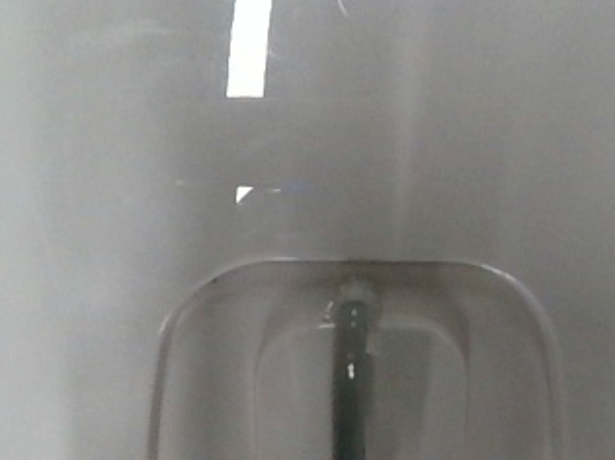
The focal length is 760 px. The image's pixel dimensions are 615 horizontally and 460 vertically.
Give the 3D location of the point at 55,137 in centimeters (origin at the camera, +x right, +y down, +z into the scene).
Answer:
(-5.8, -2.1, 18.8)

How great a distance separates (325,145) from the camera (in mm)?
188

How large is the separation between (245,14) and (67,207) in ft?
0.205

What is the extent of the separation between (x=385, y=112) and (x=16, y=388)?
0.113 m

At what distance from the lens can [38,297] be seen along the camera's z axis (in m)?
0.192

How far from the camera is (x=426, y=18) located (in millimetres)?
183

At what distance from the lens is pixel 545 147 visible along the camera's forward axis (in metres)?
0.187

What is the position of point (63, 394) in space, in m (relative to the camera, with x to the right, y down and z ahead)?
(-0.060, 0.042, 0.194)

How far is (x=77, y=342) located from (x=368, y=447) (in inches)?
3.04

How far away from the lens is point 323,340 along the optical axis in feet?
0.624

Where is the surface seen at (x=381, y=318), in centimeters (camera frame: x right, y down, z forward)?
(1.9, 2.3, 19.0)

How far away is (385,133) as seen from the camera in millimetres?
187

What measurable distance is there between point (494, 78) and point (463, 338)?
6.5 centimetres

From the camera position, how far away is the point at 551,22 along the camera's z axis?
183 millimetres

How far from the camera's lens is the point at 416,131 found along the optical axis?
18.7cm

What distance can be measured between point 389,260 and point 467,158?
0.106 feet

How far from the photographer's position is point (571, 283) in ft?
0.626

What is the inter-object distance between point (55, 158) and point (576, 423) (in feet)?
0.483
